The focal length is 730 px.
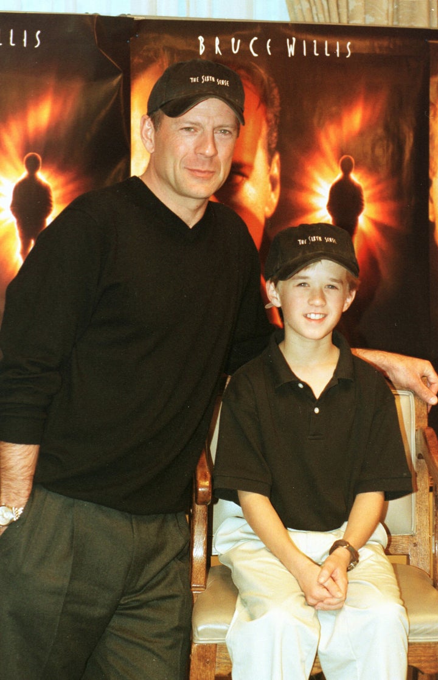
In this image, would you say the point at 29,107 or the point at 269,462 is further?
the point at 29,107

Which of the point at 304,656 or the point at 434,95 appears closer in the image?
the point at 304,656

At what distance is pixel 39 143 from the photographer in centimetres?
354

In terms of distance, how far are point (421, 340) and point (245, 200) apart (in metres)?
1.13

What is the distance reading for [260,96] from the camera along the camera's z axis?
3574 millimetres

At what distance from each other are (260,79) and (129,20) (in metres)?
0.67

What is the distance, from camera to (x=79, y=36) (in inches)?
136

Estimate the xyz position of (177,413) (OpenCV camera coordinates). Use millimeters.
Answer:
(-113, 204, 2021)

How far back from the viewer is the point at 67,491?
194 centimetres

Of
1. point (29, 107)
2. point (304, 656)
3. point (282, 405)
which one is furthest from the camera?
point (29, 107)

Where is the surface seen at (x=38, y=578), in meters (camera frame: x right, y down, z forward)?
(-0.47, 0.61, 1.89)

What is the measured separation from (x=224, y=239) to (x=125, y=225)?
0.36 m

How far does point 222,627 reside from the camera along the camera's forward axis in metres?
2.06

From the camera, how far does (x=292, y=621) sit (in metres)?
1.89

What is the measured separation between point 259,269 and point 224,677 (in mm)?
2032

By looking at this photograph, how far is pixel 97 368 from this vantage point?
1958mm

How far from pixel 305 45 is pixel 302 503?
7.83ft

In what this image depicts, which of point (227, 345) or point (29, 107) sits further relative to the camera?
point (29, 107)

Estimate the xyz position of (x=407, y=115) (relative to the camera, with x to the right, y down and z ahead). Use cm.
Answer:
(94, -112, 367)

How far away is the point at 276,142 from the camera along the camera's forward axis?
3.63m

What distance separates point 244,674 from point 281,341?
39.5 inches

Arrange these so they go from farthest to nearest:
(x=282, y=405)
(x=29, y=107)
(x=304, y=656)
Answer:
(x=29, y=107)
(x=282, y=405)
(x=304, y=656)

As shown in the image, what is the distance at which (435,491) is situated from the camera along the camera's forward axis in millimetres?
2467
